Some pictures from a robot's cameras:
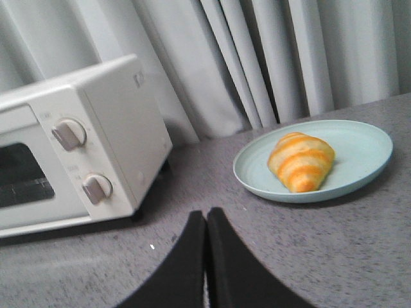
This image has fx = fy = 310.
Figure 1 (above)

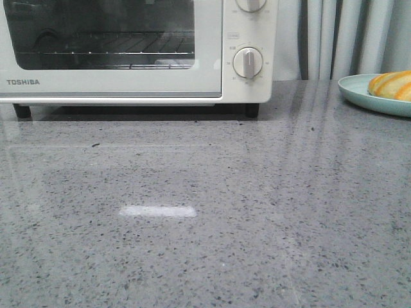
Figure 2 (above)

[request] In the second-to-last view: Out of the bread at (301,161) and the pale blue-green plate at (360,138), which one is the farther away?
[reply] pale blue-green plate
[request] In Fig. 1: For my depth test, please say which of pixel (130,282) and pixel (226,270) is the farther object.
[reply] pixel (130,282)
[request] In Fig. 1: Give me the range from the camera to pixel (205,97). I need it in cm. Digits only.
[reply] 63.4
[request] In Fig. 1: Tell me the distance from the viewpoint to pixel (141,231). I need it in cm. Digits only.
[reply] 41.7
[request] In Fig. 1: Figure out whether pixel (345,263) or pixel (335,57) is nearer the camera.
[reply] pixel (345,263)
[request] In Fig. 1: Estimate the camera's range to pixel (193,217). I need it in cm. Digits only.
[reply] 10.5
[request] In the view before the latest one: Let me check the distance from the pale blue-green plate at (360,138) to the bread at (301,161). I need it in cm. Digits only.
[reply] 12.2
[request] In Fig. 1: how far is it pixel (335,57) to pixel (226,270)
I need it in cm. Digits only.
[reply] 59.0
